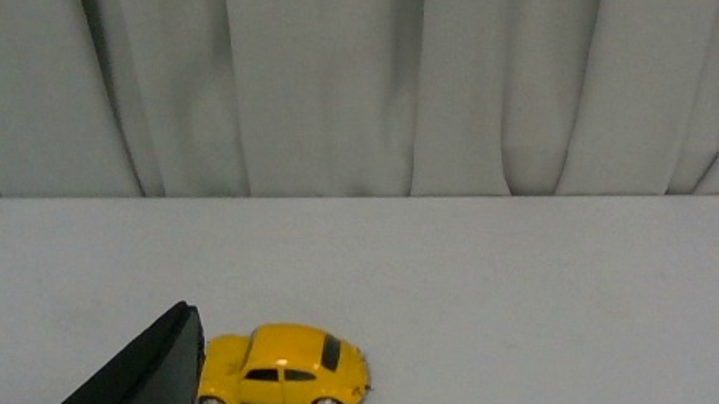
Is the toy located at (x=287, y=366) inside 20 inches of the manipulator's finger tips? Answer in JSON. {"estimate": true}
